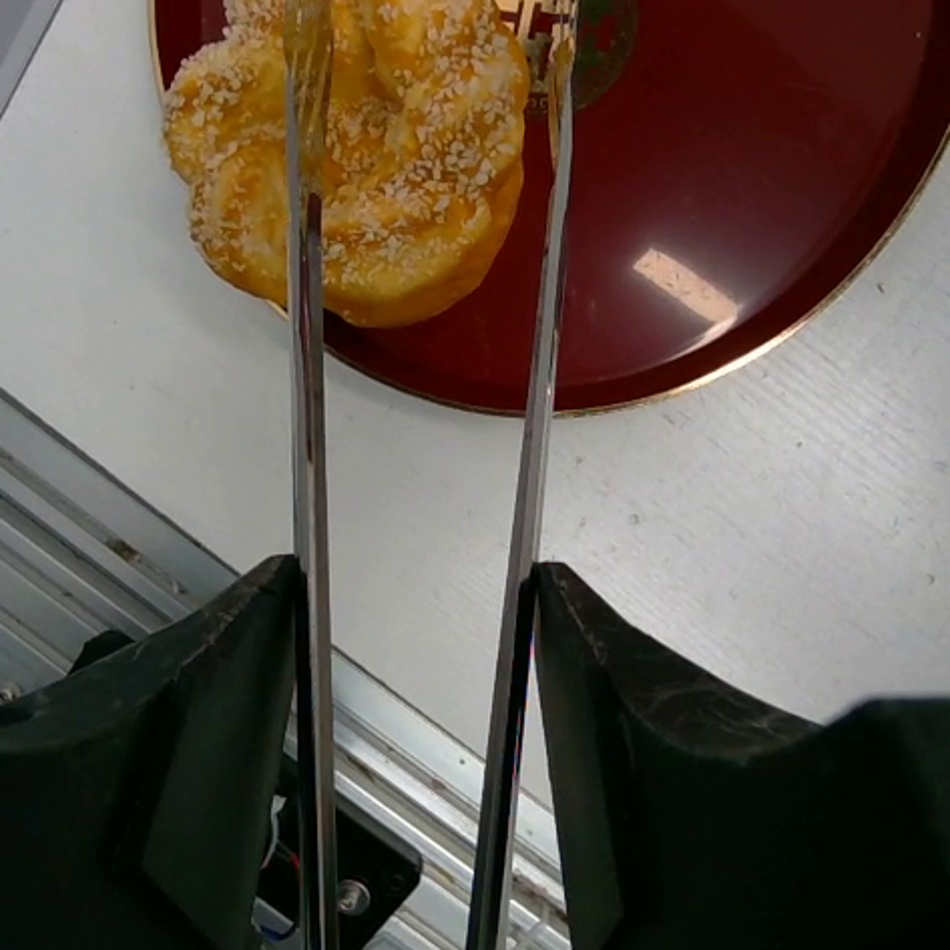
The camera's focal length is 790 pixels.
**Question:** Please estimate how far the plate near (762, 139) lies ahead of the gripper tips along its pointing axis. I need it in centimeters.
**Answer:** 21.0 centimeters

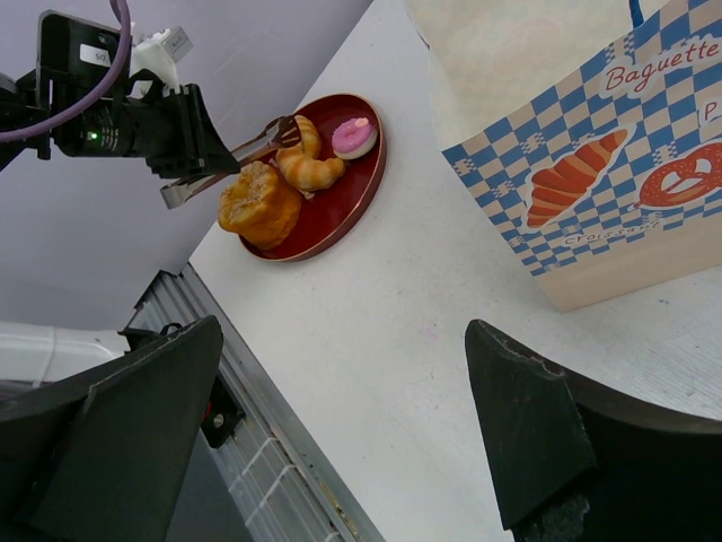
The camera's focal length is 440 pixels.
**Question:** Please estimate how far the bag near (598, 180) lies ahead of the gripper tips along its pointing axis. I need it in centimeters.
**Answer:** 12.6 centimeters

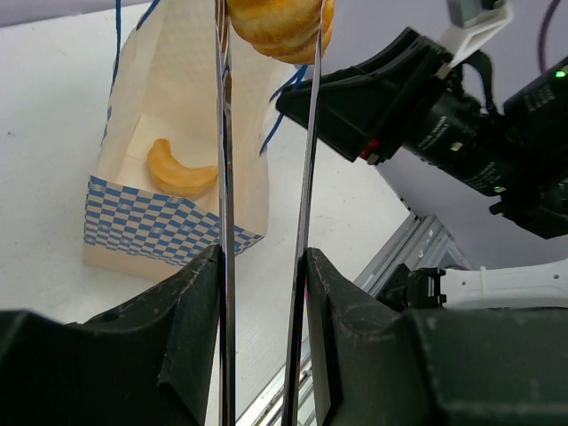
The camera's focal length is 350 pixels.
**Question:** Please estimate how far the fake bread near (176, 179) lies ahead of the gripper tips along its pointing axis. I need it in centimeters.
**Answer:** 30.7 centimeters

